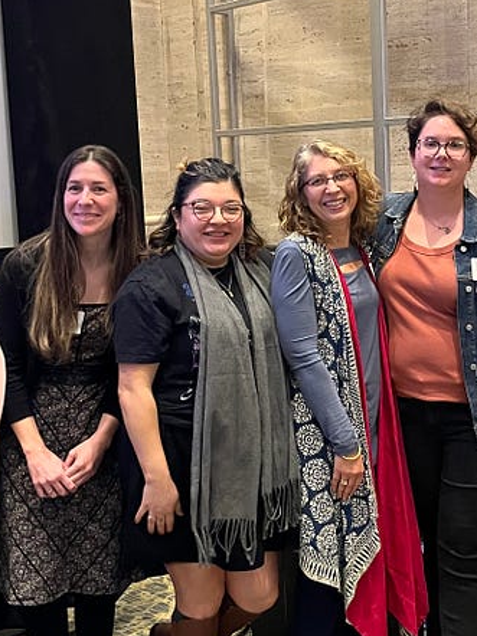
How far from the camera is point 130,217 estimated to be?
2.42 metres

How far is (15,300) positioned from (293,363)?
0.67 m

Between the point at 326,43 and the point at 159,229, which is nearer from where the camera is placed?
the point at 159,229

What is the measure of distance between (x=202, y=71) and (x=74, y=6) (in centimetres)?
316

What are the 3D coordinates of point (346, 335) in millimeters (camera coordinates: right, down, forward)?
(251, 41, 2288)

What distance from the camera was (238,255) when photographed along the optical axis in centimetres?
240

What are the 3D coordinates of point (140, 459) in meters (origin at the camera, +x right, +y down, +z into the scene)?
(-0.21, 0.31, 2.26)

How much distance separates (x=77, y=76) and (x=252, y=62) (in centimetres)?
288

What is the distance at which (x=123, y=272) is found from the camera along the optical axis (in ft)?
7.93

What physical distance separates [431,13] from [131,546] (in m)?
3.48

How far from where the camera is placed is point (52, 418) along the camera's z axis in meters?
2.45

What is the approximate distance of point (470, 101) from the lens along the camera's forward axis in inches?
191

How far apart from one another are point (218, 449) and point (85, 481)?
37 centimetres

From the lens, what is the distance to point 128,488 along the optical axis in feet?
7.72

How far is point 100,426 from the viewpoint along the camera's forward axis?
2.44 meters

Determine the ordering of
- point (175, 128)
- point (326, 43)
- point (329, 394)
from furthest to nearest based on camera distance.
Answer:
point (175, 128)
point (326, 43)
point (329, 394)

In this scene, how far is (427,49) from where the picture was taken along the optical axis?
4.94m

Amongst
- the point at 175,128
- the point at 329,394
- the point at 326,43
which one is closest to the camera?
the point at 329,394

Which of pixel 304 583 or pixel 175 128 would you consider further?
pixel 175 128

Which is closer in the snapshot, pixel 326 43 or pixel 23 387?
pixel 23 387

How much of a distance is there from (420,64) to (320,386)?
318 cm

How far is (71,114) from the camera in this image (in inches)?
127

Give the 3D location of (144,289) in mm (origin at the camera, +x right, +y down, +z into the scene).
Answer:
(-207, -64, 2256)
